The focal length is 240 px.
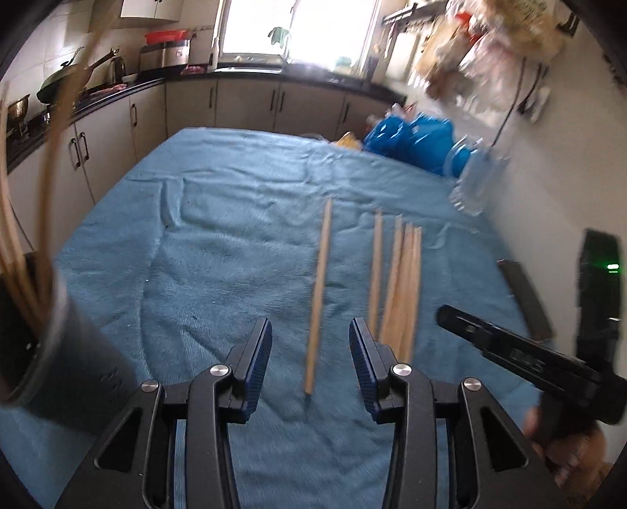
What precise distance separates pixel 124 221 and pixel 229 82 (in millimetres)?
1278

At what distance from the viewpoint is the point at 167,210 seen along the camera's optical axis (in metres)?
0.239

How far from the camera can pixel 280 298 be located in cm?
19.9

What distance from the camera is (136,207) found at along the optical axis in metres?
0.232

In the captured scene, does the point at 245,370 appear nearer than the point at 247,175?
Yes

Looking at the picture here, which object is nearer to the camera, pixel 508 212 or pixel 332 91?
pixel 508 212

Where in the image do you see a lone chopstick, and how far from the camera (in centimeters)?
(319, 298), 20.8 centimeters

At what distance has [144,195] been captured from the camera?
0.249 meters

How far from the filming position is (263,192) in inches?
11.70

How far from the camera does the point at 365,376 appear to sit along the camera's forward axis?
0.080 m

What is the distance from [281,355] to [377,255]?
0.152 metres

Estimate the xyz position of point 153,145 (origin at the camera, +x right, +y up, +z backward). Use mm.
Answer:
(-958, 707, -1099)

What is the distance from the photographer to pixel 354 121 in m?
1.214

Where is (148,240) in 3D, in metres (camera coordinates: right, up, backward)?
(-0.167, 0.021, -0.205)

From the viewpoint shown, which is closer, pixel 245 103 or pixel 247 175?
pixel 247 175

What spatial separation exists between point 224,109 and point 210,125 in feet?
0.474

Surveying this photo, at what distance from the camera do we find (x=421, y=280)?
251 mm

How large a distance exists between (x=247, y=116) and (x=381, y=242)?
51.81 inches

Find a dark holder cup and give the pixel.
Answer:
(59,333)
